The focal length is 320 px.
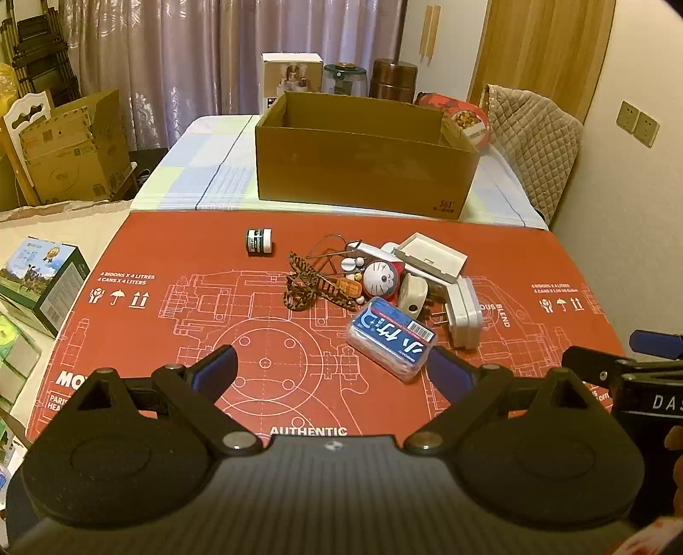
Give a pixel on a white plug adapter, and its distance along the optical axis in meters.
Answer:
(463, 316), 0.298 meters

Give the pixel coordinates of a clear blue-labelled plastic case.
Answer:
(391, 337)

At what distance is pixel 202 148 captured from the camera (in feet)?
2.05

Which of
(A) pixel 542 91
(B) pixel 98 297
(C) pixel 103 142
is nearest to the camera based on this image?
(B) pixel 98 297

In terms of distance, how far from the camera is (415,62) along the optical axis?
3.646ft

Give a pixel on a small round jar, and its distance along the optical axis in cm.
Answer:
[258, 241], 39.8 cm

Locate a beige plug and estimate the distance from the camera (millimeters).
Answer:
[412,295], 329 millimeters

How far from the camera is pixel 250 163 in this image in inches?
23.04

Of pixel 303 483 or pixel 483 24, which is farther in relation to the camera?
pixel 483 24

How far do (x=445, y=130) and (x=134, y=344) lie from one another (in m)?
0.62

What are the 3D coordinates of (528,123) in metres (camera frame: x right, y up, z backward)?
(0.578, 0.440, -0.743)

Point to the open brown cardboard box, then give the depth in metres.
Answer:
(363, 171), 0.454 metres

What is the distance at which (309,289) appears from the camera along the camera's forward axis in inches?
14.73

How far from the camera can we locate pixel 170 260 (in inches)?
15.47

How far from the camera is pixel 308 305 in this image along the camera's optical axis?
0.36 m

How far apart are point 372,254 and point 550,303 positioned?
286 mm

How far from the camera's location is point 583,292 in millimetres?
416

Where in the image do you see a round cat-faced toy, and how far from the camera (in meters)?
(380, 278), 0.346 meters

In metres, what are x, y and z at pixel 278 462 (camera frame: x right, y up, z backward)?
(-0.011, -0.037, -0.054)

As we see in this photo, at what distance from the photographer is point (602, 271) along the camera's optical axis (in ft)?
2.55

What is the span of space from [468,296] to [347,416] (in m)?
0.17

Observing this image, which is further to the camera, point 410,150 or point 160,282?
point 410,150

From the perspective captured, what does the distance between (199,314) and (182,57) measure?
1.57 meters
